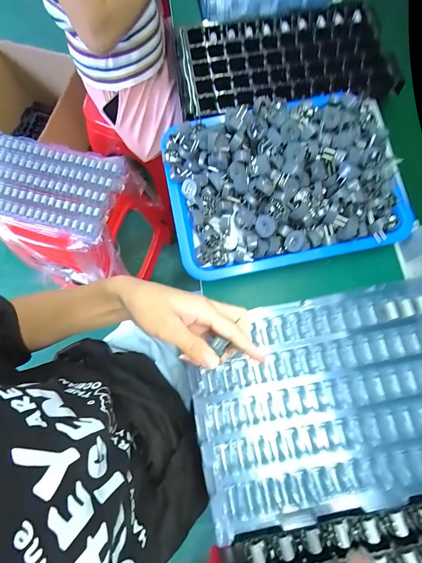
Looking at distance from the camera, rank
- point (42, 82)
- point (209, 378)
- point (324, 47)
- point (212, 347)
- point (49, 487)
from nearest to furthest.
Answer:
1. point (49, 487)
2. point (212, 347)
3. point (209, 378)
4. point (324, 47)
5. point (42, 82)

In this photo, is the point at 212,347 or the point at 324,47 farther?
the point at 324,47

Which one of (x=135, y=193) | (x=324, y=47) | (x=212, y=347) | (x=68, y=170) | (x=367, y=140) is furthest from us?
(x=135, y=193)

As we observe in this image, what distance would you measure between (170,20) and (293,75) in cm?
36.6

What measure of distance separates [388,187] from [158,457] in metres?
0.507

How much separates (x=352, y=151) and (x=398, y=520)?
456mm

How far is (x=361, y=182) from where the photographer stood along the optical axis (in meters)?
0.374

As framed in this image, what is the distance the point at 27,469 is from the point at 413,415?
15.14 inches

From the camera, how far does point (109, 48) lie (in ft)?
1.849

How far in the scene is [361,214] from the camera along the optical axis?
377 mm

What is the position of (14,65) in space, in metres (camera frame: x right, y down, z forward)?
(-0.790, -0.863, 1.101)

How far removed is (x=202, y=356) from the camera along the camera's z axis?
10.17 inches

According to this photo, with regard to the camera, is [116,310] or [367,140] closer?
[116,310]

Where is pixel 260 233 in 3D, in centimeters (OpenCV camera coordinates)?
(6.8, -6.6, 37.9)

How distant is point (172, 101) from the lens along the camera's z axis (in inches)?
27.32

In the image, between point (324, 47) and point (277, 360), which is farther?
point (324, 47)

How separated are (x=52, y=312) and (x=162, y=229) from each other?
34.39 inches

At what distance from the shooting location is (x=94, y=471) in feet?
0.748

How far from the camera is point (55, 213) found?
67.8 centimetres

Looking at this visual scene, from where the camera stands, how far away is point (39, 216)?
0.680 m

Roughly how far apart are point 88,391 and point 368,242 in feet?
1.356

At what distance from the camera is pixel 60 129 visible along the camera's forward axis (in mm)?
1024

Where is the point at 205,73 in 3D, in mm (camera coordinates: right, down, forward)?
(-9, -350, 463)
